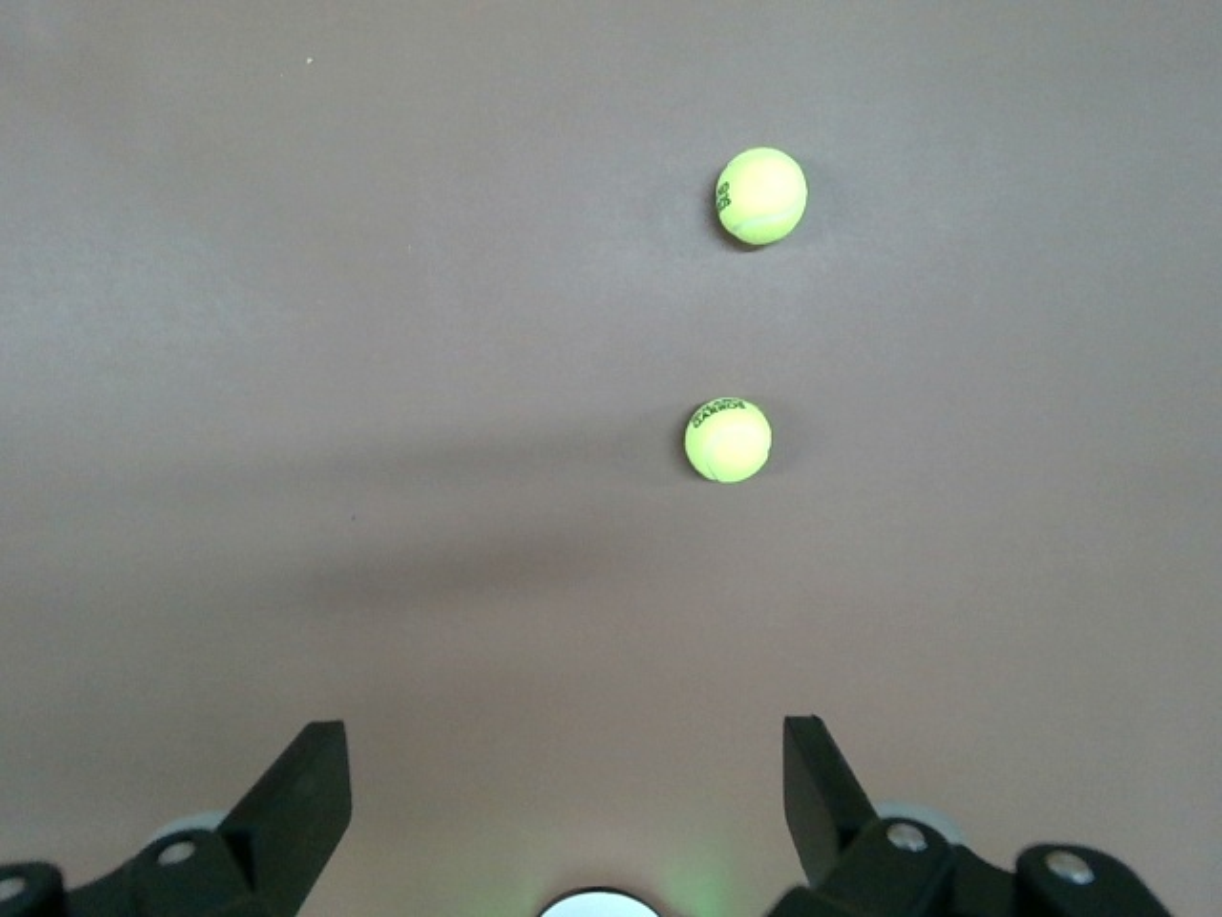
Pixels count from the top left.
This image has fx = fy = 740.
How wide is the ball at (x=760, y=186) from the gripper's point of view (centimeters)? Leave out the unit. 7
How far is the ball at (x=760, y=186) from me, looking through this camera (centimeters)? Leave out the unit. 53
